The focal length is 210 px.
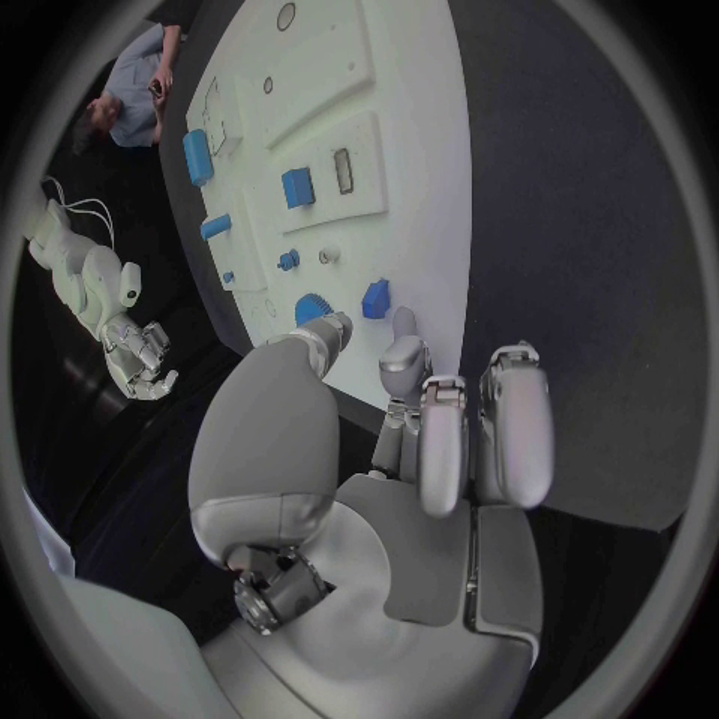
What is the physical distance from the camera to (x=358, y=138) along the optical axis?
0.310 feet

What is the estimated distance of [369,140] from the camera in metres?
0.093

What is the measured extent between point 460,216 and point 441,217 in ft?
0.038

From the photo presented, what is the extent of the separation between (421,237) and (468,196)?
36 mm

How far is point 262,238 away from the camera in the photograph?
0.203m

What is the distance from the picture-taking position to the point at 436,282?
127 mm

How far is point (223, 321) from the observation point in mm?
474

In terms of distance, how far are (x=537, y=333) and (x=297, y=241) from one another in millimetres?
208

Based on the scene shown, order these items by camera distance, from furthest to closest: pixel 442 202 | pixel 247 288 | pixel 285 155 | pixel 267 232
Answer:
pixel 247 288
pixel 267 232
pixel 285 155
pixel 442 202

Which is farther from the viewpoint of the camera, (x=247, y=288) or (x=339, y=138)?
(x=247, y=288)

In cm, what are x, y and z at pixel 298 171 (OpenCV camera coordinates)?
(-4.5, -10.7, 11.6)

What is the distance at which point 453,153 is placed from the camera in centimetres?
8.0

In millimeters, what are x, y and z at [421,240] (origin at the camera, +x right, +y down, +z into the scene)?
(37, -61, 118)

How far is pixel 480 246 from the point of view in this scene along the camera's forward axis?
0.101m

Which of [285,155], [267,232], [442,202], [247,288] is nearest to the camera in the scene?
[442,202]

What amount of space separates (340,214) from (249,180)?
0.133 meters

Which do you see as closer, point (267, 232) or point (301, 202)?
point (301, 202)

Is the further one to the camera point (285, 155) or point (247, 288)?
point (247, 288)

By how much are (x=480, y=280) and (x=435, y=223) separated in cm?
4.0

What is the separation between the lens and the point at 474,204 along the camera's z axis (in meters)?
0.090

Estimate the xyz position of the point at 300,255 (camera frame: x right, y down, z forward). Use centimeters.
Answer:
(-6.2, -8.3, 18.6)

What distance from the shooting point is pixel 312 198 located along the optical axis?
13.1cm
